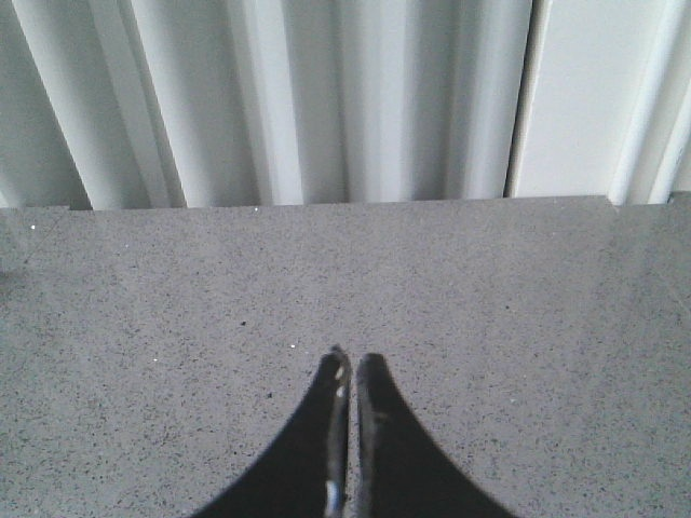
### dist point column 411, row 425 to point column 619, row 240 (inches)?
It comes to 22.7 inches.

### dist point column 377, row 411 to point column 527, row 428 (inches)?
It comes to 14.0 inches.

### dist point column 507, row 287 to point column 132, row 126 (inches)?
It comes to 18.6 inches.

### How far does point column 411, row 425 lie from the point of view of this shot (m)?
That's 0.084 metres.

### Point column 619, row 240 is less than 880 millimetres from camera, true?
Yes.

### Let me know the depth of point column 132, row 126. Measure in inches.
It's about 25.2 inches away.

